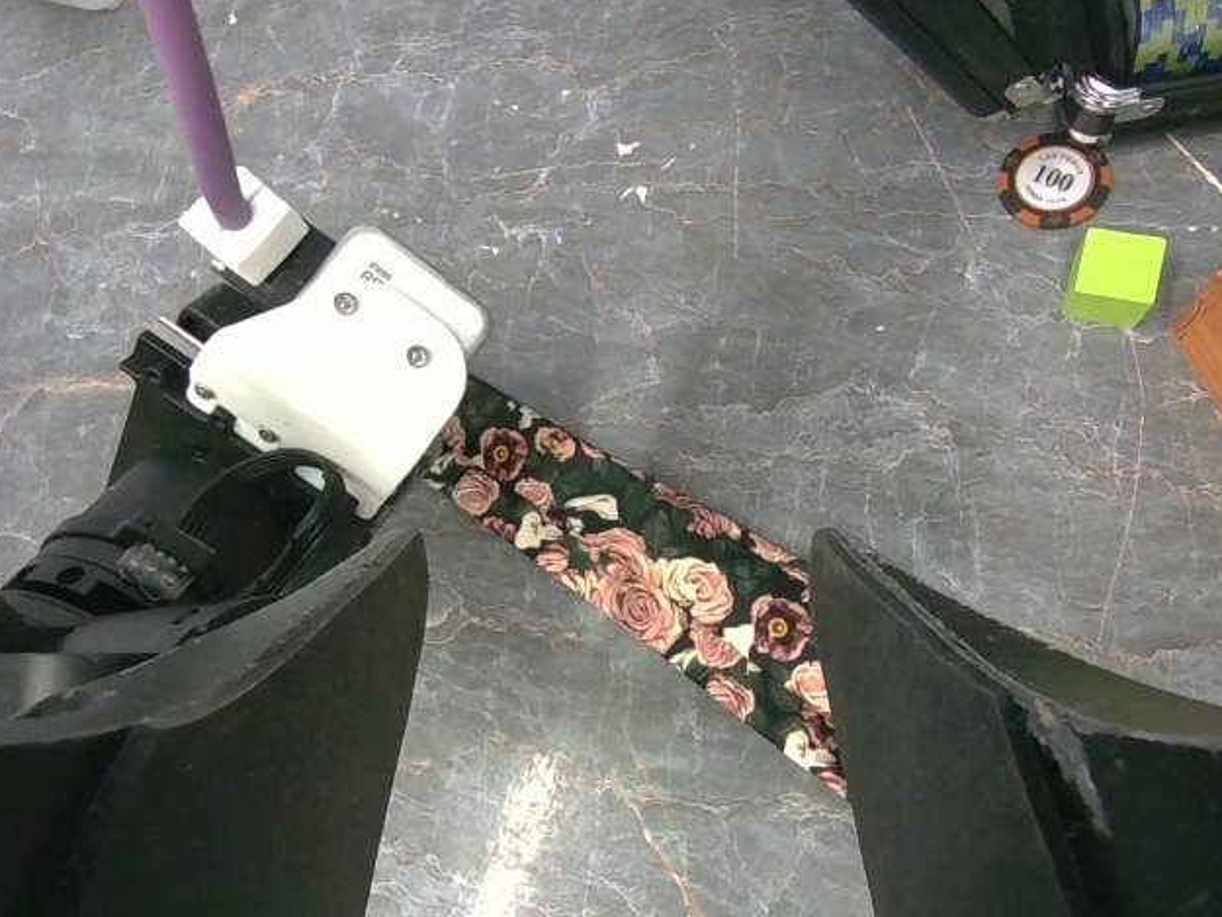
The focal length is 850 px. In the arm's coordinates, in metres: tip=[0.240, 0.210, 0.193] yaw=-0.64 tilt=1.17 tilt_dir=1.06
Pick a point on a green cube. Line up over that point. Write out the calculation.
Green cube: pixel (1113, 276)
Where the gripper would land: (758, 615)
Gap right in the image ≈ 0.128 m
Gap up in the image ≈ 0.110 m
Image right, in the arm's axes = (cos(yaw), sin(yaw)) = (cos(-0.64), sin(-0.64)) = (0.802, -0.597)
Image up, in the arm's axes = (-sin(yaw), cos(yaw)) = (0.597, 0.802)
Move = gap right * image right + gap up * image up = 0.128 * (0.802, -0.597) + 0.110 * (0.597, 0.802) = (0.168, 0.012) m
Goal = tip + move = (0.240, 0.210) + (0.168, 0.012) = (0.408, 0.222) m
Length of the move = sqrt(0.168^2 + 0.012^2) = 0.168 m
Lined up before moving (within 0.02 m)? 0.168 >= 0.02, so no
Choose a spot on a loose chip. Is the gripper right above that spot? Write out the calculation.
Loose chip: pixel (1052, 178)
Where the gripper would land: (758, 615)
Gap right in the image ≈ 0.119 m
Gap up in the image ≈ 0.162 m
Image right, in the arm's axes = (cos(yaw), sin(yaw)) = (cos(-0.64), sin(-0.64)) = (0.802, -0.597)
Image up, in the arm's axes = (-sin(yaw), cos(yaw)) = (0.597, 0.802)
Move = gap right * image right + gap up * image up = 0.119 * (0.802, -0.597) + 0.162 * (0.597, 0.802) = (0.192, 0.059) m
Goal = tip + move = (0.240, 0.210) + (0.192, 0.059) = (0.432, 0.269) m
Length of the move = sqrt(0.192^2 + 0.059^2) = 0.201 m
Lined up (within 0.02 m)? 0.201 >= 0.02, so no
